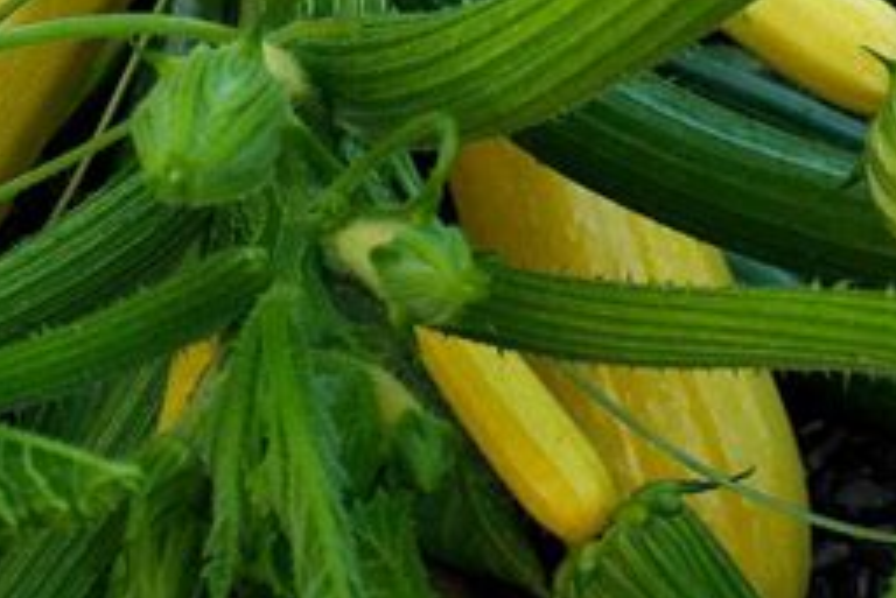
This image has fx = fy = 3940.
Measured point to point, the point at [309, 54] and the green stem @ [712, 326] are 0.117 meters apart.
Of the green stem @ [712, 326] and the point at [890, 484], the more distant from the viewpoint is the point at [890, 484].
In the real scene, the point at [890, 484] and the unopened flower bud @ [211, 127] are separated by 0.463 meters, point to point.
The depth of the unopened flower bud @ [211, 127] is 0.801 meters.
